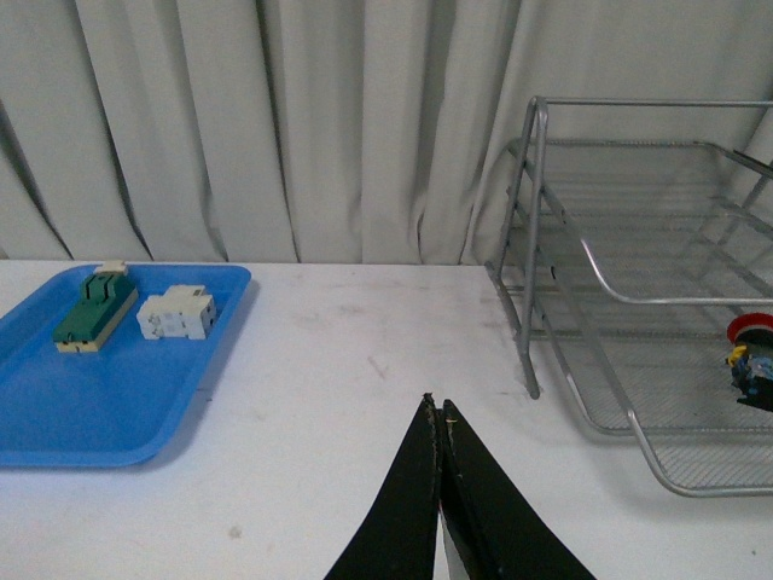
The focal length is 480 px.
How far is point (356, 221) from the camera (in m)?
0.67
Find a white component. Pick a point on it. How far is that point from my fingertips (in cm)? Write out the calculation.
Where the fingertips would meet: at (428, 398), depth ≈ 10.2 cm
White component: at (176, 314), depth ≈ 53.5 cm
Forward = object depth − fingertip depth = 53.5 − 10.2 = 43.3 cm
Right of the fingertips ≈ -24.2 cm
Down from the fingertips ≈ -0.2 cm
Distance = √(forward² + right² + down²) = √(43.3² + (-24.2)² + (-0.2)²) = 49.6 cm
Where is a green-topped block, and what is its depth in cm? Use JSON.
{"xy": [96, 312], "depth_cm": 54.9}
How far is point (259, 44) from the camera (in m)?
0.53
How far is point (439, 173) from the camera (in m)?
0.62
